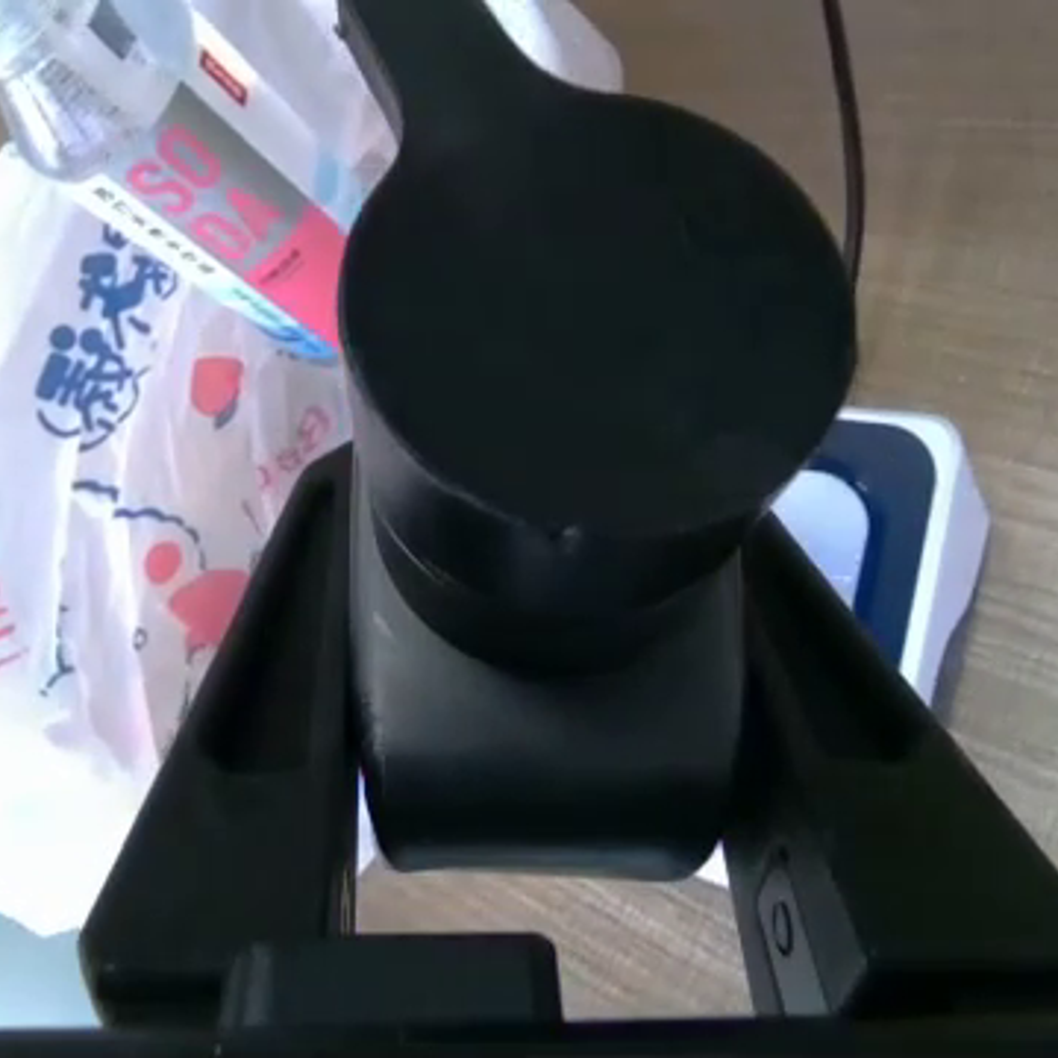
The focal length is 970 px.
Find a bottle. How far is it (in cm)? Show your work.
Pixel: (186, 160)
Opposite edges: (88, 204), (238, 54)
Apparent size = √((238 - 88)² + (204 - 54)²) = 212 px
True size ≈ 5.4 cm
Distance from the camera = focal length × true size / apparent size = 970 × 5.4 / 212 = 24.7 cm
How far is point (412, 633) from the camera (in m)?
0.09
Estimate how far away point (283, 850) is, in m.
0.08
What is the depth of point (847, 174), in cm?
28.4
